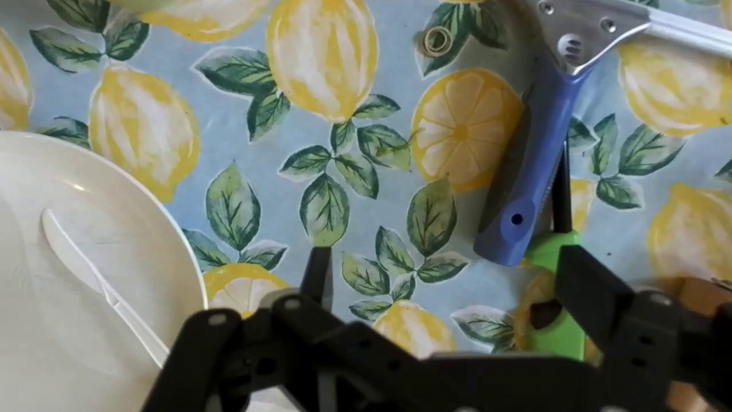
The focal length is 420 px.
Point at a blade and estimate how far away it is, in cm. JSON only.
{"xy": [64, 248], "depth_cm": 27.0}
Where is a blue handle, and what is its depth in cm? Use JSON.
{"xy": [501, 241], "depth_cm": 25.7}
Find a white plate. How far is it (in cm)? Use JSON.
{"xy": [77, 367], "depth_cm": 29.6}
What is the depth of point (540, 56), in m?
0.245
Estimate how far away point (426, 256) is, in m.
0.288
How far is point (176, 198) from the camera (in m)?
0.279
